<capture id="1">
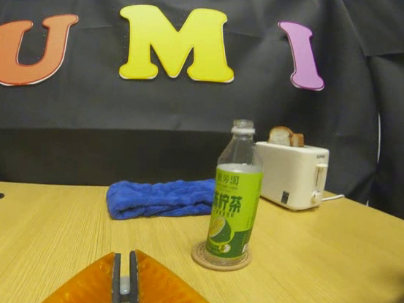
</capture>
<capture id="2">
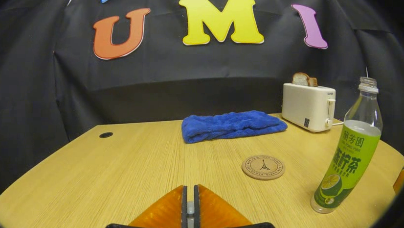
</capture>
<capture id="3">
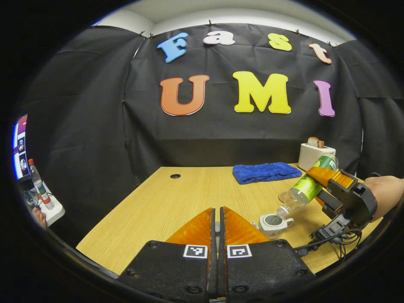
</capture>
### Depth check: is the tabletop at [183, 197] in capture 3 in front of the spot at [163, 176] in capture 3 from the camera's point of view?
Yes.

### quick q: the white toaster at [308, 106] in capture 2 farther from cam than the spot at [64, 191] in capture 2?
Yes.

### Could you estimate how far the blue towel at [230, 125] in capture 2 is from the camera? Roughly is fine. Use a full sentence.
The distance between the lens and the blue towel at [230, 125] in capture 2 is 42cm.

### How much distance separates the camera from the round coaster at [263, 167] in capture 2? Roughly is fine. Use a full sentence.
The camera depth at the round coaster at [263, 167] in capture 2 is 26cm.

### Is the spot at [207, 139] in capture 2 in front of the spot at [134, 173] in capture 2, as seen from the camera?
No.

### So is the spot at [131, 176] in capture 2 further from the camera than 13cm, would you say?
Yes.

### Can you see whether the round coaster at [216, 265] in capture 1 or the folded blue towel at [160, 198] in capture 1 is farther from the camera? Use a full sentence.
Of the round coaster at [216, 265] in capture 1 and the folded blue towel at [160, 198] in capture 1, the one sitting further away is the folded blue towel.

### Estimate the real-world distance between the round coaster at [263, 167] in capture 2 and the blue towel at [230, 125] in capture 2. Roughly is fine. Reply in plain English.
Straight-line distance, the round coaster at [263, 167] in capture 2 to the blue towel at [230, 125] in capture 2: 18cm.

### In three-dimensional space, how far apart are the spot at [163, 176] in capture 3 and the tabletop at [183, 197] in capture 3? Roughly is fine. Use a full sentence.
The direct distance between the spot at [163, 176] in capture 3 and the tabletop at [183, 197] in capture 3 works out to 24cm.

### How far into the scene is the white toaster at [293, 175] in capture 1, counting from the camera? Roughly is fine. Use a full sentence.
Along the camera's viewing axis, the white toaster at [293, 175] in capture 1 is 48cm out.

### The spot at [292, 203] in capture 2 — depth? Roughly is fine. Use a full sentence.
The distance between the lens and the spot at [292, 203] in capture 2 is 16cm.

